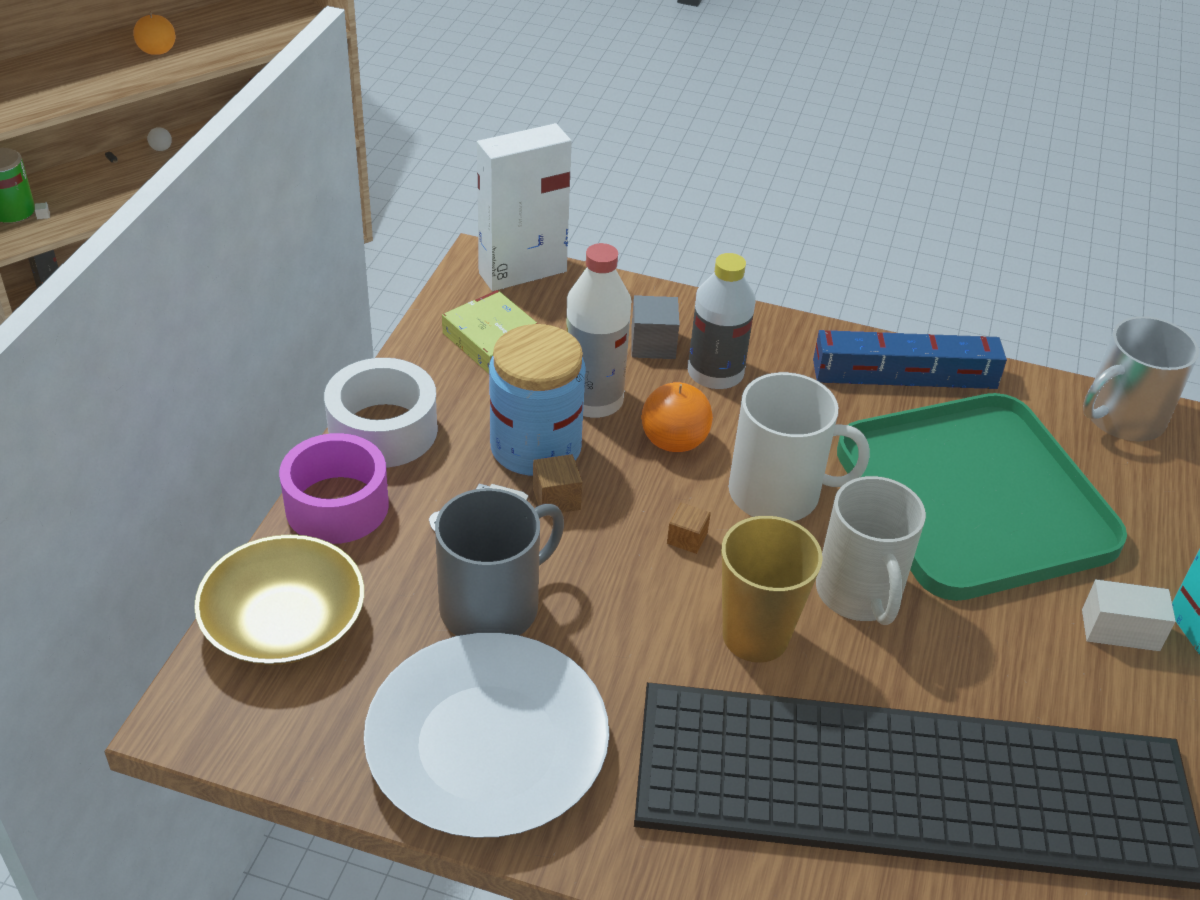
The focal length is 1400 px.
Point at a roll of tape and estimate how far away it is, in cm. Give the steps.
Location: (379, 390)
Endpoints: (326, 415), (436, 410)
Span in the image = √((436 - 326)² + (415 - 410)²) = 110 px
True span ≈ 10.3 cm
Depth = focal length · true span / span in the image = 1400 · 10.3 / 110 = 131.1 cm
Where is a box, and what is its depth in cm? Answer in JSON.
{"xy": [482, 325], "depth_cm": 146.1}
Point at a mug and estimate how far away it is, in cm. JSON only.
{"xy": [782, 459], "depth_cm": 125.6}
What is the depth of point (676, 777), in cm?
108.7
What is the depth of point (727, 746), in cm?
111.0
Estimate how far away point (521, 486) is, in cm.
133.1
